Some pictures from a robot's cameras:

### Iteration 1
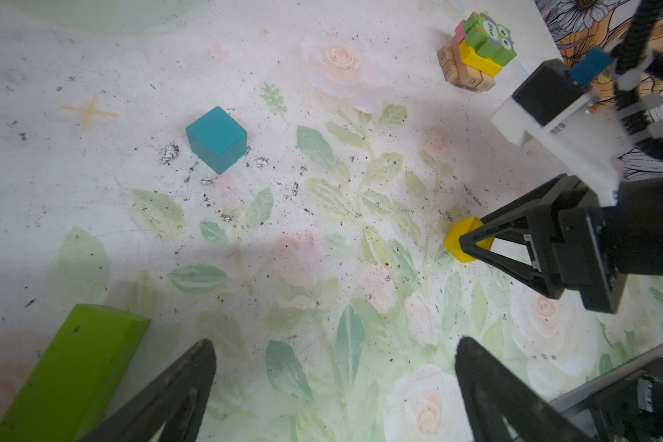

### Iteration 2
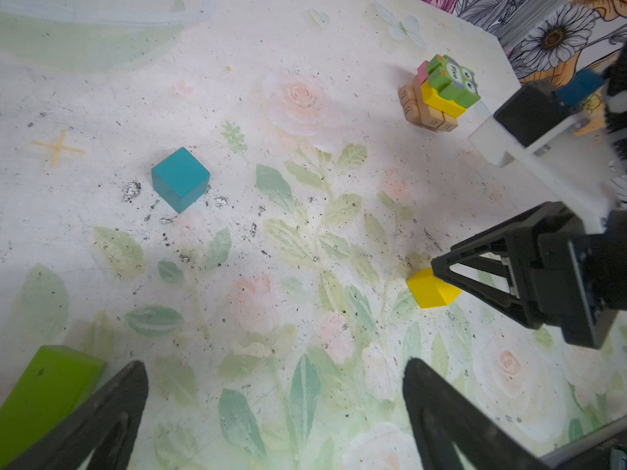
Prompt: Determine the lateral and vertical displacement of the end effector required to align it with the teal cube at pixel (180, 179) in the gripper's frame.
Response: 69 mm to the left / 29 mm up.


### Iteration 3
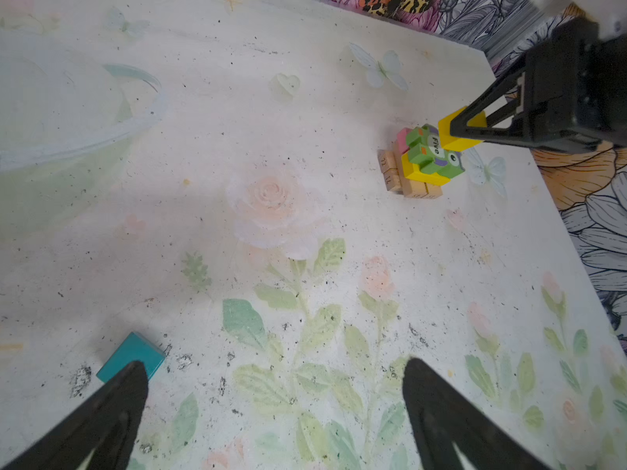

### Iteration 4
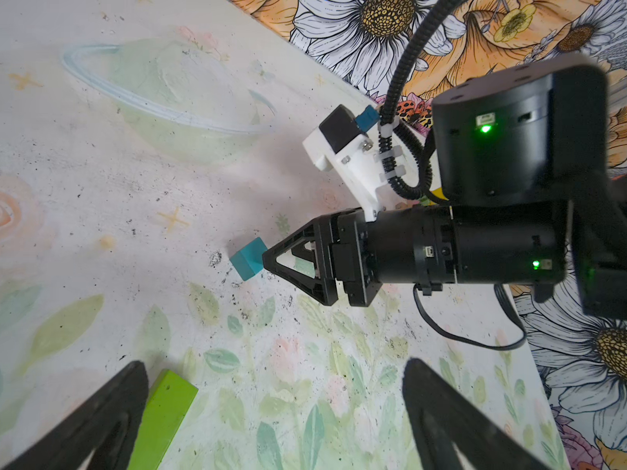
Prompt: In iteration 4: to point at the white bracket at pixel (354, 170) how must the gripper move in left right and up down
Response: 64 mm to the right / 30 mm up.

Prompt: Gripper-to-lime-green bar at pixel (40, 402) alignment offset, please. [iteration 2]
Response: 116 mm to the left / 45 mm down.

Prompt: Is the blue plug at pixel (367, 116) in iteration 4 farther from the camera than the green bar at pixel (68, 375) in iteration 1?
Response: Yes.

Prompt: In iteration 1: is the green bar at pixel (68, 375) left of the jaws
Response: Yes.

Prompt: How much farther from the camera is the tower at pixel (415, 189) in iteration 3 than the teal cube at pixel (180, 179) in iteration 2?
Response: 135 mm.

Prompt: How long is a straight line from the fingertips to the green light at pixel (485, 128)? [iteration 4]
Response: About 150 mm.

